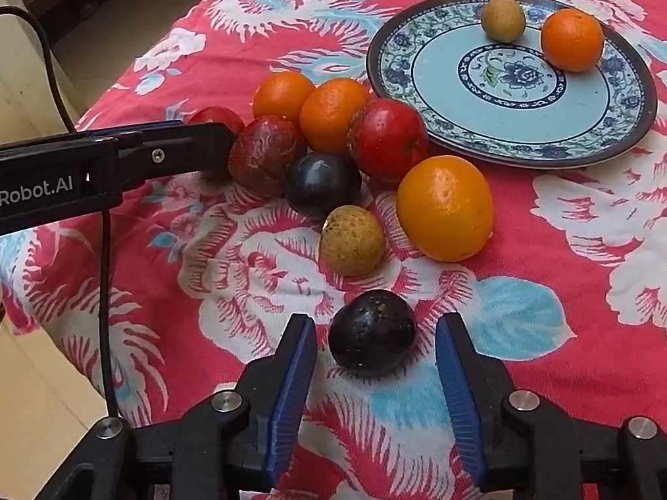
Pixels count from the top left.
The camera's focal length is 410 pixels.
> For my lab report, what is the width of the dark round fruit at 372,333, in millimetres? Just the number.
28
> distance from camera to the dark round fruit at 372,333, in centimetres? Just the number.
11
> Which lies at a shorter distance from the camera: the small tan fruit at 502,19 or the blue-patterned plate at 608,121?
blue-patterned plate
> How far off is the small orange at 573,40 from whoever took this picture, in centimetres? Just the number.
17
